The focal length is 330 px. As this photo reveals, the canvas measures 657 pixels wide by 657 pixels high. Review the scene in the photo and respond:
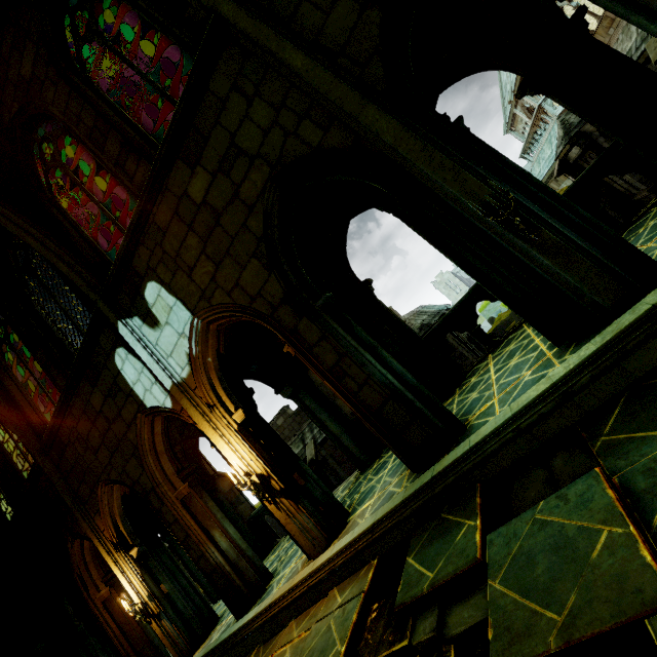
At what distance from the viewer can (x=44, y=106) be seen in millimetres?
7242

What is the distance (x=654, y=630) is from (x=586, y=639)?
1.14 ft

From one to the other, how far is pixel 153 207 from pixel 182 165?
1.05 meters

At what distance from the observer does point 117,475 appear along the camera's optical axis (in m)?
8.31

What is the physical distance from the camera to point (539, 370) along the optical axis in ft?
14.4

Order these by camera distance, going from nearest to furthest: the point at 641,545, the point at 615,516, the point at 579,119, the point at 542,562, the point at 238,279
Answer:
the point at 641,545
the point at 615,516
the point at 542,562
the point at 238,279
the point at 579,119

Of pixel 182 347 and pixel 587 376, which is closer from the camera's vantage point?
pixel 587 376

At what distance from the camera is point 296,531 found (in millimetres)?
5969

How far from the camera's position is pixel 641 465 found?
2324 mm

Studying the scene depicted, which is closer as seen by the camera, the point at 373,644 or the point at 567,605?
the point at 567,605

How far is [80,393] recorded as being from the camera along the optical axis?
841 cm

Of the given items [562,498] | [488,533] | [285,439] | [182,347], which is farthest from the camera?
[285,439]

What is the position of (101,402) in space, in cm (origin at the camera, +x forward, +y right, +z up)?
(810, -561, -184)

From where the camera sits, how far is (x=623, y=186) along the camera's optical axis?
1675 cm

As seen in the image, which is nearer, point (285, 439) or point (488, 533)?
point (488, 533)

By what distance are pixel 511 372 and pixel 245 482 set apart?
498cm

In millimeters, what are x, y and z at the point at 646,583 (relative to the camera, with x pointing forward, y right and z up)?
(1632, 1578, -1267)

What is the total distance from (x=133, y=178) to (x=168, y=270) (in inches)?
75.2

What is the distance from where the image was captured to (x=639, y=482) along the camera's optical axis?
2.23 metres

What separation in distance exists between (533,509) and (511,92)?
29.3 meters

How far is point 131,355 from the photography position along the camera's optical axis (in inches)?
289

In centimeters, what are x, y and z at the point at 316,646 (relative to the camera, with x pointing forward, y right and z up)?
(387, -14, -374)

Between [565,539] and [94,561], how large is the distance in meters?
13.7
